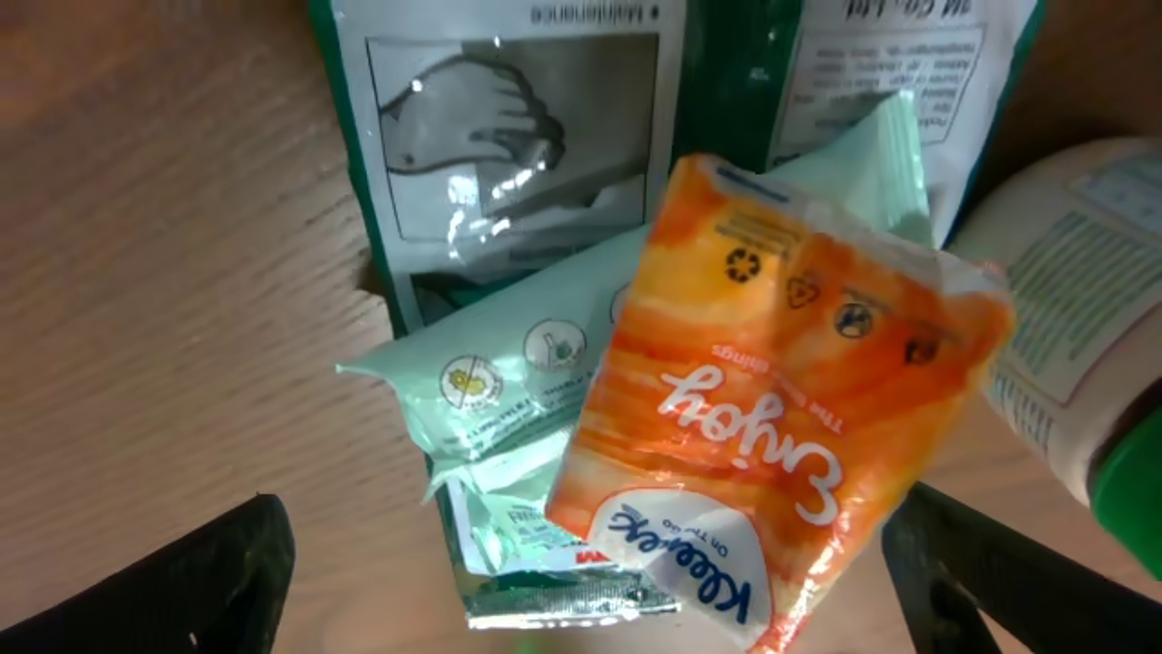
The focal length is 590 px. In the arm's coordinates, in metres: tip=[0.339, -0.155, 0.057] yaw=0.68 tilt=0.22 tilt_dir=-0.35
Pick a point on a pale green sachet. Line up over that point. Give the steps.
Pale green sachet: at (527, 364)
Spot straight below the gripper: (569, 503)
Gap right in the image ≈ -0.006 m
Gap up in the image ≈ 0.007 m
Image right, in the arm's axes = (cos(yaw), sin(yaw)) = (cos(0.68), sin(0.68)) = (0.778, 0.629)
Image up, in the arm's axes = (-sin(yaw), cos(yaw)) = (-0.629, 0.778)
Move = gap right × image right + gap up × image up = -0.006 × (0.778, 0.629) + 0.007 × (-0.629, 0.778) = (-0.009, 0.002) m
Target = tip + move = (0.339, -0.155) + (-0.009, 0.002) = (0.330, -0.153) m
Length of the move = √((-0.009)² + 0.002²) = 0.009 m
Lined up to begin with (within 0.02 m)? 0.009 < 0.02, so yes
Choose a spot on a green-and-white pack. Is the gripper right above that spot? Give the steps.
Green-and-white pack: at (509, 109)
Spot straight below the gripper: (569, 503)
Gap right in the image ≈ -0.006 m
Gap up in the image ≈ 0.053 m
Image right, in the arm's axes = (cos(yaw), sin(yaw)) = (cos(0.68), sin(0.68)) = (0.778, 0.629)
Image up, in the arm's axes = (-sin(yaw), cos(yaw)) = (-0.629, 0.778)
Move = gap right × image right + gap up × image up = -0.006 × (0.778, 0.629) + 0.053 × (-0.629, 0.778) = (-0.038, 0.037) m
Target = tip + move = (0.339, -0.155) + (-0.038, 0.037) = (0.301, -0.118) m
Length of the move = √((-0.038)² + 0.037²) = 0.053 m
Lined up (within 0.02 m)? 0.053 ≥ 0.02, so no
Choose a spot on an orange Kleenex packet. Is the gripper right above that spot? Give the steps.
Orange Kleenex packet: at (781, 400)
Spot straight below the gripper: (569, 503)
Gap right in the image ≈ 0.032 m
Gap up in the image ≈ 0.022 m
Image right, in the arm's axes = (cos(yaw), sin(yaw)) = (cos(0.68), sin(0.68)) = (0.778, 0.629)
Image up, in the arm's axes = (-sin(yaw), cos(yaw)) = (-0.629, 0.778)
Move = gap right × image right + gap up × image up = 0.032 × (0.778, 0.629) + 0.022 × (-0.629, 0.778) = (0.011, 0.037) m
Target = tip + move = (0.339, -0.155) + (0.011, 0.037) = (0.350, -0.118) m
Length of the move = √(0.011² + 0.037²) = 0.039 m
Lined up (within 0.02 m)? 0.039 ≥ 0.02, so no
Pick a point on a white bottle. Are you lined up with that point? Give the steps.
White bottle: at (1072, 273)
Spot straight below the gripper: (569, 503)
Gap right in the image ≈ 0.100 m
Gap up in the image ≈ 0.026 m
Image right, in the arm's axes = (cos(yaw), sin(yaw)) = (cos(0.68), sin(0.68)) = (0.778, 0.629)
Image up, in the arm's axes = (-sin(yaw), cos(yaw)) = (-0.629, 0.778)
Move = gap right × image right + gap up × image up = 0.100 × (0.778, 0.629) + 0.026 × (-0.629, 0.778) = (0.061, 0.083) m
Target = tip + move = (0.339, -0.155) + (0.061, 0.083) = (0.400, -0.072) m
Length of the move = √(0.061² + 0.083²) = 0.103 m
Lined up (within 0.02 m)? 0.103 ≥ 0.02, so no
